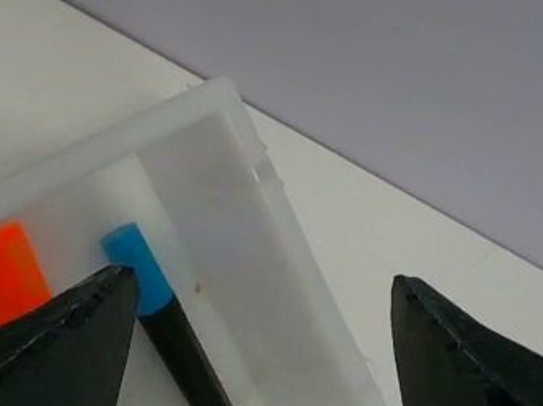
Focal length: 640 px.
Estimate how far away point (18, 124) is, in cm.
24.8
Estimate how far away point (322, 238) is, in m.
0.323
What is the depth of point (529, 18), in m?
0.223
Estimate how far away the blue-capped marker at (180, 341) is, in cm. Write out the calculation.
Real span: about 1.5 cm
Endpoints: (159, 352), (194, 334)
Apparent span = sqrt((194 - 159)^2 + (352 - 334)^2) = 39 px
Depth = focal length * real span / apparent span = 640 * 1.5 / 39 = 24.6 cm
